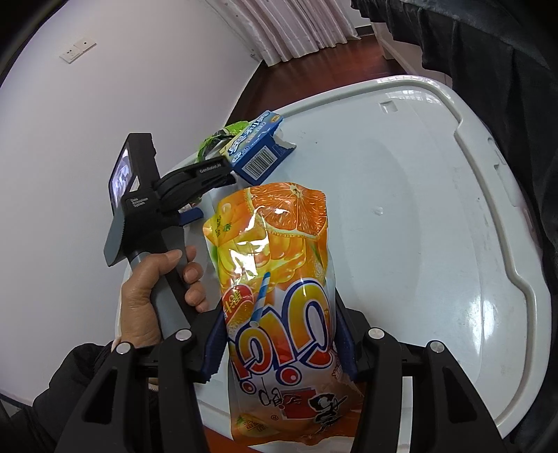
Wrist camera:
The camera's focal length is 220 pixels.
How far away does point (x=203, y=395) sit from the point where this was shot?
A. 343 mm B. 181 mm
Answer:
B. 181 mm
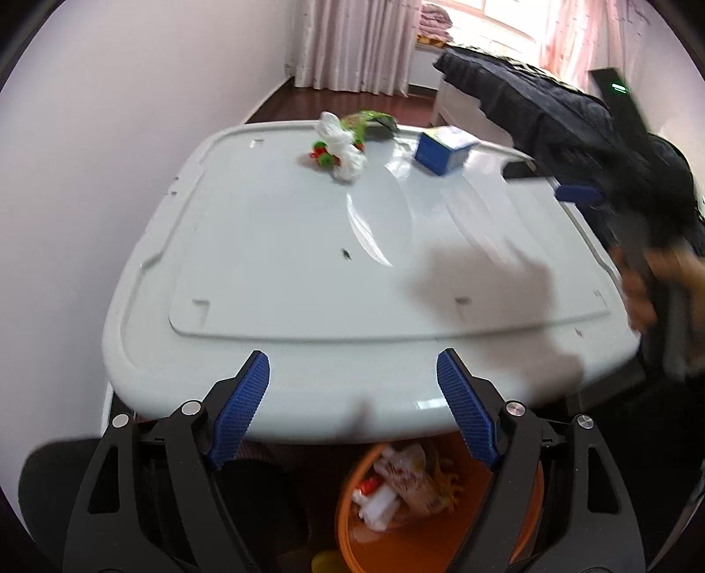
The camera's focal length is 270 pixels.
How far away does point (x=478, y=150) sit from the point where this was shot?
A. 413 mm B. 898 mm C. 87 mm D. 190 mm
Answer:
A. 413 mm
